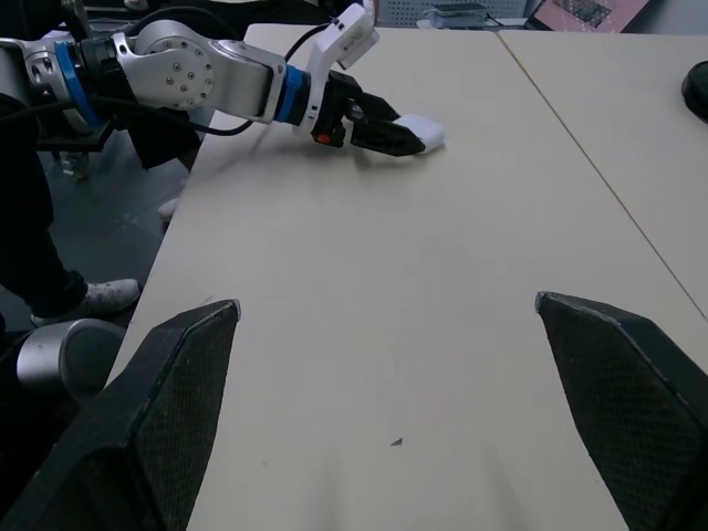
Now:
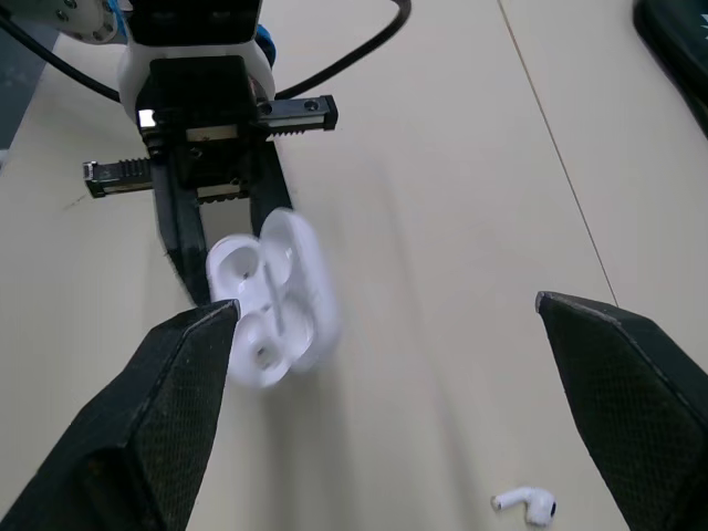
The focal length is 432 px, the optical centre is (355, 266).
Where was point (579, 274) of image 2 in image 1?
[683, 343]
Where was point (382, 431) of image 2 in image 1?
[501, 509]
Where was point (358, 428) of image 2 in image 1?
[476, 505]
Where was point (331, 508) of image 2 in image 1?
out of view
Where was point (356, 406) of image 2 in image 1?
[471, 482]
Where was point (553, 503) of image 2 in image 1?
out of view
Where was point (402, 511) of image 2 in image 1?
out of view
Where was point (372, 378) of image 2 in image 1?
[483, 453]
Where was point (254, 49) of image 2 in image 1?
moved
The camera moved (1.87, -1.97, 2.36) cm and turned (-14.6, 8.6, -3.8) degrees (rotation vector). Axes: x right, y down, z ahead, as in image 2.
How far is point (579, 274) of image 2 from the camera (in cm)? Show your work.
Same point in image 1: (683, 343)
Lens distortion: small
Without the rotation = (683, 343) rotated by (14.6, -8.6, 3.8) degrees = (585, 247)
Disparity in y = 247 - 274 = -27 px
Pixels from centre = 247 - 266 = -19 px
Depth = (focal length * move down - pixels from centre * move ahead) / disparity = (432 * (-1.97) - (-19) * 2.36) / (-27) = (-851.04 - (-44.84)) / (-27) = -806.2 / (-27) = 29.9 cm
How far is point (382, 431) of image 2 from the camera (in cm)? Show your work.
Same point in image 1: (501, 509)
Lens distortion: small
Without the rotation = (501, 509) rotated by (14.6, -8.6, 3.8) degrees = (410, 380)
Disparity in y = 380 - 431 = -51 px
Pixels from centre = 380 - 266 = 114 px
Depth = (focal length * move down - pixels from centre * move ahead) / disparity = (432 * (-1.97) - 114 * 2.36) / (-51) = (-851.04 - 269.04) / (-51) = -1120.08 / (-51) = 22.0 cm
